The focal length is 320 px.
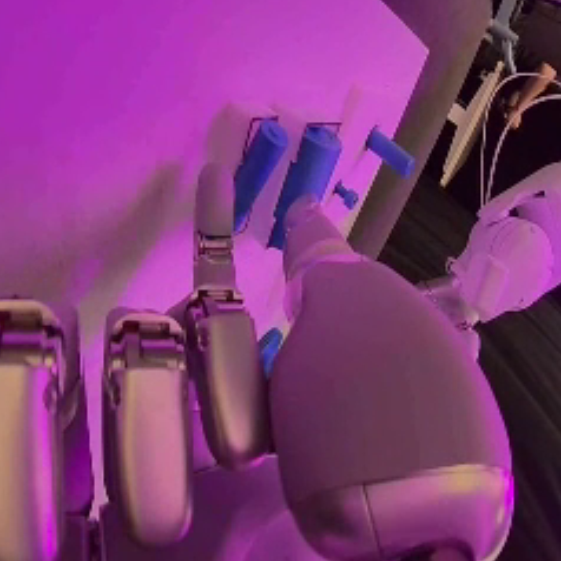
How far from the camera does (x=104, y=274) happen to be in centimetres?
12.5

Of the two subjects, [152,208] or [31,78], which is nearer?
[31,78]

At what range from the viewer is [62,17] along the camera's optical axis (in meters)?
0.06

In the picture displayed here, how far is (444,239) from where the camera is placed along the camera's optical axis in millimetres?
1838

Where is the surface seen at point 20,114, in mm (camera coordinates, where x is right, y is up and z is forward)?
(-73, 38, 67)

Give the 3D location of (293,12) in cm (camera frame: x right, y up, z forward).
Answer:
(0.7, 10.0, 13.0)

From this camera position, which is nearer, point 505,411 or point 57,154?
point 57,154

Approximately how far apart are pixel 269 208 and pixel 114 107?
0.345 ft

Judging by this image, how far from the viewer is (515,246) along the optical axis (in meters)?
0.31

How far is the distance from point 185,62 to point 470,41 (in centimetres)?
57.4

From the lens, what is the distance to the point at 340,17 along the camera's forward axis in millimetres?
158

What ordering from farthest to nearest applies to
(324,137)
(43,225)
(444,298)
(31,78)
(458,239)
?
(458,239)
(444,298)
(324,137)
(43,225)
(31,78)

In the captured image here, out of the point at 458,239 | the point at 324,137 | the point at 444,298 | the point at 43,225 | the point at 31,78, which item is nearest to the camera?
the point at 31,78

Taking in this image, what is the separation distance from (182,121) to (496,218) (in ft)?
1.23

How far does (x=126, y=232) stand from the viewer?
4.84 inches

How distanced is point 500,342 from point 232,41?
170.2cm

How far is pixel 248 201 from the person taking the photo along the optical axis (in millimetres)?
160

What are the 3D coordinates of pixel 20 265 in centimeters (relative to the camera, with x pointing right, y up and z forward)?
(-9.0, 0.4, 8.8)

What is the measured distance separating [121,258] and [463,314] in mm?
369

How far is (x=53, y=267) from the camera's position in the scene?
101mm

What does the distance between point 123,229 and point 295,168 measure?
0.09 metres

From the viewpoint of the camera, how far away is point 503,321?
1.48 metres

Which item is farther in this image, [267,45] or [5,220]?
[267,45]
